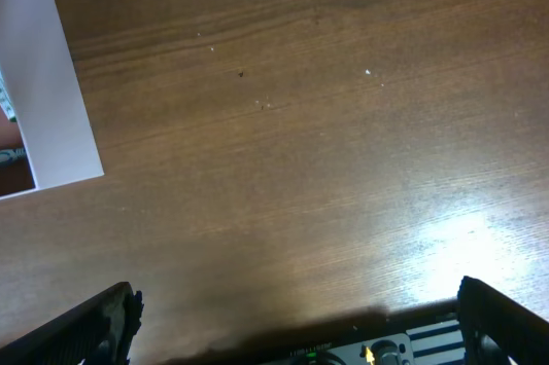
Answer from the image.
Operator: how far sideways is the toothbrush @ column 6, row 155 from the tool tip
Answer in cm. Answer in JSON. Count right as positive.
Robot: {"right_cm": -28.4}
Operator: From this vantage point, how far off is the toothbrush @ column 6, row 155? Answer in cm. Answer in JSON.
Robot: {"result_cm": 33.6}
